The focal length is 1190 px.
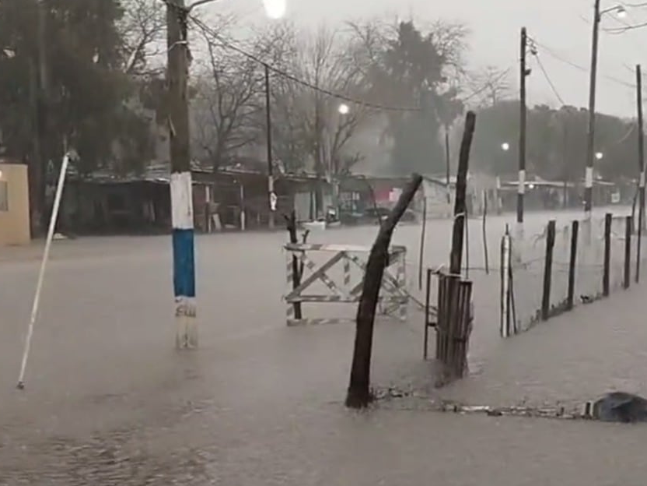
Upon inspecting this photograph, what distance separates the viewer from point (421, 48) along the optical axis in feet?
239

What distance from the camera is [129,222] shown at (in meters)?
57.1

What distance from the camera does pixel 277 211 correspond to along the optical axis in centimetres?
6163

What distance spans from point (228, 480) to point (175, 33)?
7.55 metres

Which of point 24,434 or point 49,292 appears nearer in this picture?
point 24,434

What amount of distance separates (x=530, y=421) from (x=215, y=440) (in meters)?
2.37

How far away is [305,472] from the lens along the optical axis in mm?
7442

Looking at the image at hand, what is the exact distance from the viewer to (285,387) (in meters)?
10.9

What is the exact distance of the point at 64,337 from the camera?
1525 cm

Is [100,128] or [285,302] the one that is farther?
[100,128]

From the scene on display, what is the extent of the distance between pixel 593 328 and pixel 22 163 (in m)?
36.1

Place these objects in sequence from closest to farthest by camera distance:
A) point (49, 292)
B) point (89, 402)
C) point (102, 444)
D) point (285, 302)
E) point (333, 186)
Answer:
point (102, 444), point (89, 402), point (285, 302), point (49, 292), point (333, 186)

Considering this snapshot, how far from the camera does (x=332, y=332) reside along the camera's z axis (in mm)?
15511

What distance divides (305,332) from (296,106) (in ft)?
186

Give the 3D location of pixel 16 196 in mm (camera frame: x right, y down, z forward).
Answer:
(-11342, -1708, 44702)

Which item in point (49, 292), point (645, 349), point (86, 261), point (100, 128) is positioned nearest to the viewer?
point (645, 349)

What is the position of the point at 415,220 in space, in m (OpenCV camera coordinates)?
(4.87, -1.17, 62.87)

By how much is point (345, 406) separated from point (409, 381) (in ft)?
5.31

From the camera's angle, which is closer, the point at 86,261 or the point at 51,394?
the point at 51,394

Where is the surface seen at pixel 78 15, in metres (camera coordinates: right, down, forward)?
(-10.09, -9.39, 49.89)

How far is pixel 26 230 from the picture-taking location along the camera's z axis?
4530 cm

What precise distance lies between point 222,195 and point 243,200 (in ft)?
4.60

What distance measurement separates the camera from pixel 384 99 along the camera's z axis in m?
73.5
